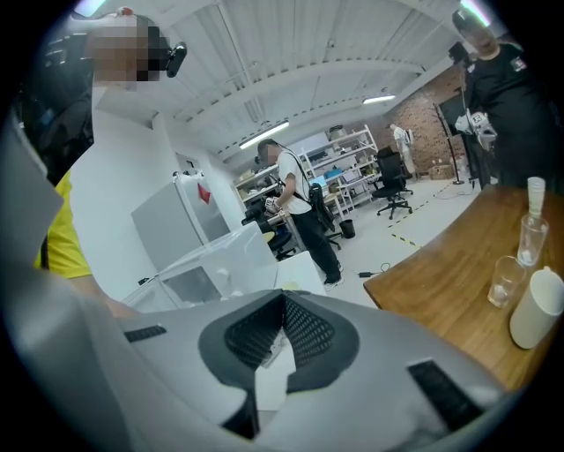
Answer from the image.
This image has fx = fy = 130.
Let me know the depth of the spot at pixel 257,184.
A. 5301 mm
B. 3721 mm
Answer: B. 3721 mm
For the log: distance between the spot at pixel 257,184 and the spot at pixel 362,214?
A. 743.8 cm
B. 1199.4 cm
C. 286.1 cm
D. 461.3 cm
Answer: C. 286.1 cm
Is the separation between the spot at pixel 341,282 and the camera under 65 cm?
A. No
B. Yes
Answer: A. No
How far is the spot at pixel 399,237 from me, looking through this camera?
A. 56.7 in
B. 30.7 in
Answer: A. 56.7 in
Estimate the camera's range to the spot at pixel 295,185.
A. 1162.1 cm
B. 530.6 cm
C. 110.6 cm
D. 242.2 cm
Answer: C. 110.6 cm
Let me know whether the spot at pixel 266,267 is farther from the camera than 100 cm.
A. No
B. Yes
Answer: A. No
